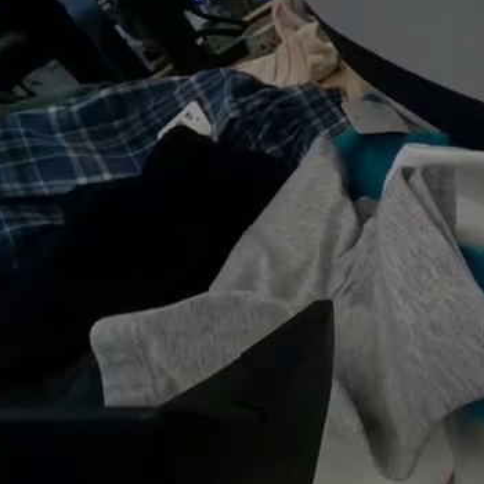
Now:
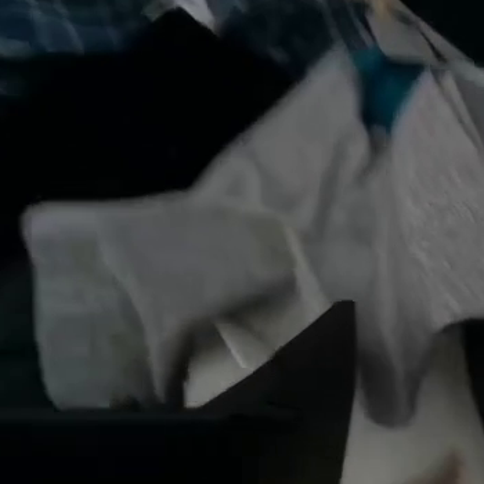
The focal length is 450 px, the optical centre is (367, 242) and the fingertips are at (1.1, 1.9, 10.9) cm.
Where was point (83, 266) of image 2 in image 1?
[135, 361]
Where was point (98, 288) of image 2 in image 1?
[149, 377]
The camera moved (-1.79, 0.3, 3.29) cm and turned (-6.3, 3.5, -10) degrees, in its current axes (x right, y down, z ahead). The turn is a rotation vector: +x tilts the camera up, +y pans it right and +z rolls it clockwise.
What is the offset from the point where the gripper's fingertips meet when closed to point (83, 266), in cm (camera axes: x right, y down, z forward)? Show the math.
In image 1: (135, 361)
Lens distortion: small
Corrected for the turn = (135, 361) rotated by (6.3, -3.5, 10) degrees = (90, 268)
Shift in x = 90 - 83 = 7 px, too small to triangulate
Estimated depth ≈ 13.4 cm
Right of the camera = (x - centre x) · depth / focal length = (83 - 367) · 13.4 / 450 = -8.5 cm
Down from the camera = (y - centre y) · depth / focal length = (266 - 242) · 13.4 / 450 = 0.7 cm
From the fingertips = (right, down, depth) - fingertips = (-8.5, 0.7, 13.4) - (1.1, 1.9, 10.9) = (-9.6, -1.2, 2.5) cm
Between the fingers? no
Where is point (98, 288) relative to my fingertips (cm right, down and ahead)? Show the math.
In image 1: (149, 377)
Lens distortion: small
Corrected for the turn = (149, 377) rotated by (6.3, -3.5, 10) degrees = (103, 286)
Shift in x = 103 - 98 = 5 px, too small to triangulate
Estimated depth ≈ 13.4 cm
Right of the camera = (x - centre x) · depth / focal length = (98 - 367) · 13.4 / 450 = -8.0 cm
Down from the camera = (y - centre y) · depth / focal length = (288 - 242) · 13.4 / 450 = 1.4 cm
From the fingertips = (right, down, depth) - fingertips = (-8.0, 1.4, 13.4) - (1.1, 1.9, 10.9) = (-9.1, -0.5, 2.5) cm
Between the fingers? no
